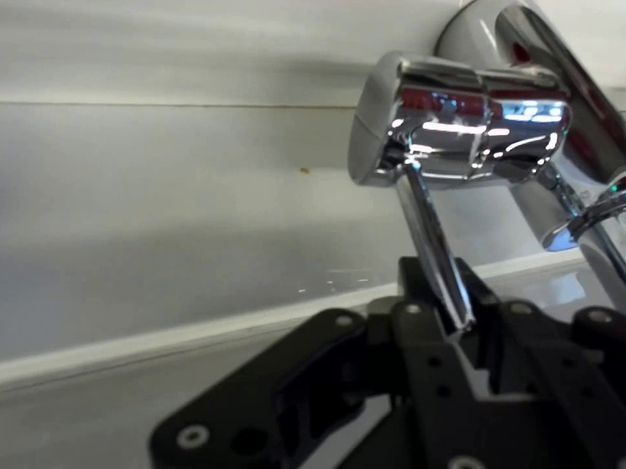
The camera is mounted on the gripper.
the spot at pixel (525, 28) z distance from camera: 206 mm
the spot at pixel (580, 193) z distance from camera: 176 mm
the lever near (433, 241) z distance from camera: 148 mm
the spot at pixel (410, 319) z distance from camera: 121 mm
the spot at pixel (62, 328) z distance from camera: 148 mm
